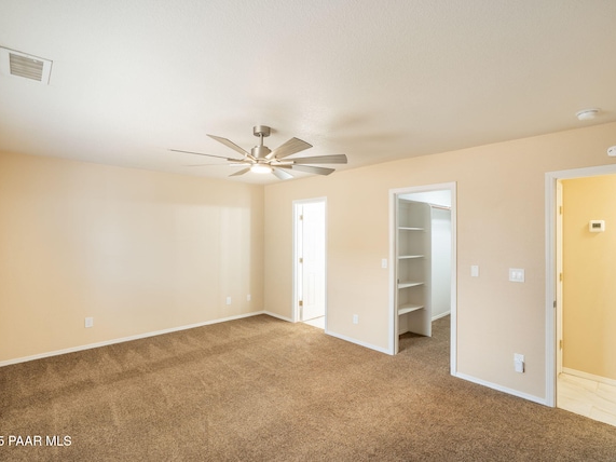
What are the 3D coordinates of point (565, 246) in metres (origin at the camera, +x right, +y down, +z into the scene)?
(2.92, 0.18, 3.58)

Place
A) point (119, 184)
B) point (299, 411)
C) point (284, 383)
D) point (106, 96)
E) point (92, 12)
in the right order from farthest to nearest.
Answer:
point (119, 184), point (284, 383), point (299, 411), point (106, 96), point (92, 12)

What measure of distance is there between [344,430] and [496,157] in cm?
295

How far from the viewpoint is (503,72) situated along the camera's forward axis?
6.15 feet

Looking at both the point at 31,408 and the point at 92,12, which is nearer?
the point at 92,12

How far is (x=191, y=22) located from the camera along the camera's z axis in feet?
4.79

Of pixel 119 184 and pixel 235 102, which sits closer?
pixel 235 102

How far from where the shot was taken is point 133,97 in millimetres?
2272

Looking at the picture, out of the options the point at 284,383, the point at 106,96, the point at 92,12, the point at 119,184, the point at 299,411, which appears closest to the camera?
the point at 92,12

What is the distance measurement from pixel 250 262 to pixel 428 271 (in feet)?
10.4

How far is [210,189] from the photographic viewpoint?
5.48m

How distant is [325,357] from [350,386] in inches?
31.2

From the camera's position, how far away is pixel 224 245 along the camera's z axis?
5683 mm

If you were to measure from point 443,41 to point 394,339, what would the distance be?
11.5 feet

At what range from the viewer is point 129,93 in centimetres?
220

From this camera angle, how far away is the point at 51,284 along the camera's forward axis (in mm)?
4016

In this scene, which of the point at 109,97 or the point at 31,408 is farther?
the point at 31,408

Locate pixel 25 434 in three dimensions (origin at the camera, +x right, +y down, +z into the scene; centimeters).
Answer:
(-217, 156, 244)

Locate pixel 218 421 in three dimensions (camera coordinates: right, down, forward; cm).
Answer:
(-74, 158, 263)

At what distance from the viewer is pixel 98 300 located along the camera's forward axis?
4.35 meters

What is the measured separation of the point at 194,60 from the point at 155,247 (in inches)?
147

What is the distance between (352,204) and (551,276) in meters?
2.49

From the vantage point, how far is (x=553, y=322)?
2.89 metres
